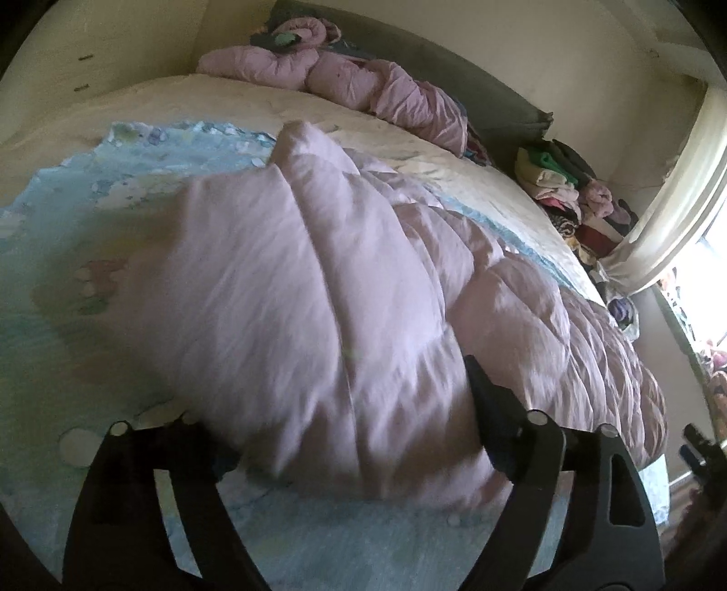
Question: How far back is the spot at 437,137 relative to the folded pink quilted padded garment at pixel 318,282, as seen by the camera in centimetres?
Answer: About 101.6 centimetres further away.

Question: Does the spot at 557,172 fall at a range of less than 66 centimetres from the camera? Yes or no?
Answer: No.

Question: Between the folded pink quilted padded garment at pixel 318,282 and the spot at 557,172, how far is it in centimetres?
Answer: Estimated: 187.5 centimetres.

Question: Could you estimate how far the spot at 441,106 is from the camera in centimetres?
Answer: Its depth is about 102.6 centimetres.

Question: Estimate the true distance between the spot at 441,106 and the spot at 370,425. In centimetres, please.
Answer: approx 133.1 centimetres

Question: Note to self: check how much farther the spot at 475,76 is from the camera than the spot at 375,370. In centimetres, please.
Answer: That's about 131.7 centimetres.

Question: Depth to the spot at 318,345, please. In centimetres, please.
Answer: Maybe 7.5 centimetres.

